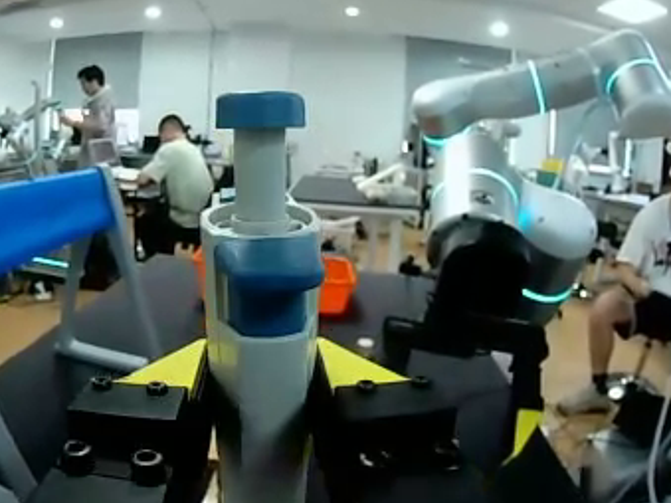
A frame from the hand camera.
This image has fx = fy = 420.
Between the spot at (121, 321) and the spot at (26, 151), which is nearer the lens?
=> The spot at (121, 321).
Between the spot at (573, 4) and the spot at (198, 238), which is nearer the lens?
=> The spot at (198, 238).
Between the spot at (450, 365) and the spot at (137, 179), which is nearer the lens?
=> The spot at (450, 365).
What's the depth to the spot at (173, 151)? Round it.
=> Roughly 246 cm.
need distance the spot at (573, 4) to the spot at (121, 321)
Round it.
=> Roughly 479 cm.
